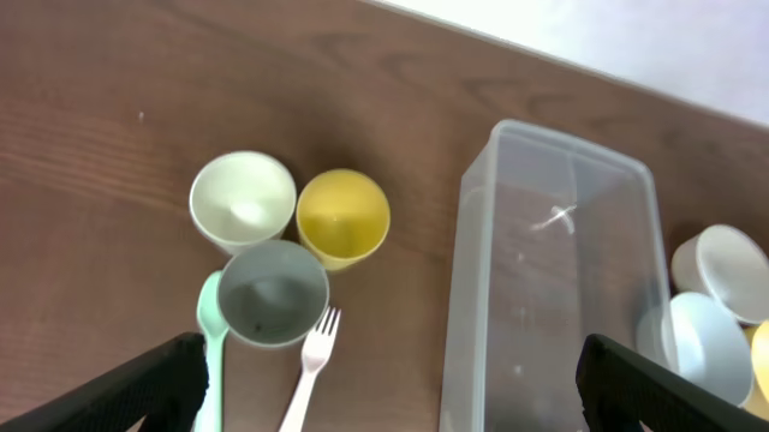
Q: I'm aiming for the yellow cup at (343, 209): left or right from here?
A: left
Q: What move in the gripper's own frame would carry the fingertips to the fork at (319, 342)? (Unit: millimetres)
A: The fingertips will meet the fork at (319, 342) after a gripper-frame move of 61 millimetres to the left, 183 millimetres down and 192 millimetres forward.
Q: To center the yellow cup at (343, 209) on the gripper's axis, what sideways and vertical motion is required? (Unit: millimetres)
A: You'd move 43 millimetres to the left and 90 millimetres down.
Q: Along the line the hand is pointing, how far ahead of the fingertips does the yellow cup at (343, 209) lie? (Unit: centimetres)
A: That'd be 27.5 centimetres.
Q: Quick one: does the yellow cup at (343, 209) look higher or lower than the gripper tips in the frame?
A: In the frame, the yellow cup at (343, 209) appears higher than the gripper tips.
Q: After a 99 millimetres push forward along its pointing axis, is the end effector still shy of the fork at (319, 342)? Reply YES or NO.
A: YES.
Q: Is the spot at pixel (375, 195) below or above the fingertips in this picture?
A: The spot at pixel (375, 195) appears above the fingertips in the picture.
